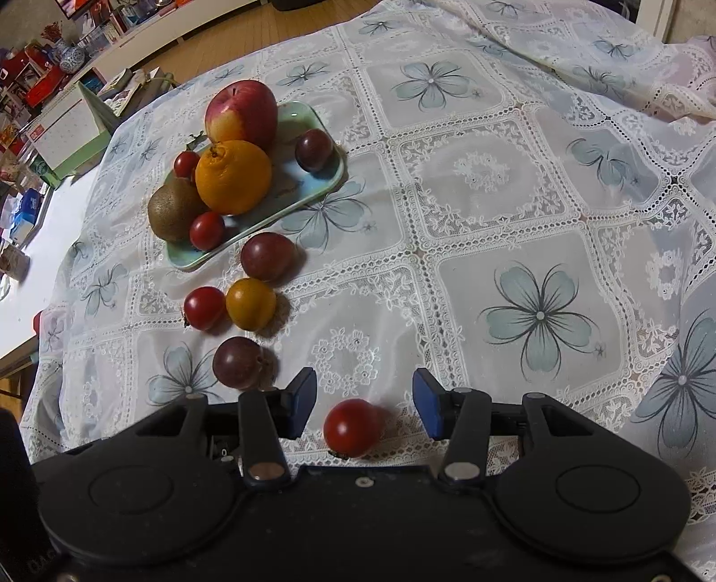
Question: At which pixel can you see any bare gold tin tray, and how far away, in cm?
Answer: no bare gold tin tray visible

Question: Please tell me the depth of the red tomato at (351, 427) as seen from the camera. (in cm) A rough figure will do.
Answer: 17 centimetres

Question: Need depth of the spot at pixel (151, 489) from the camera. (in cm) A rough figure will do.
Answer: 4 centimetres

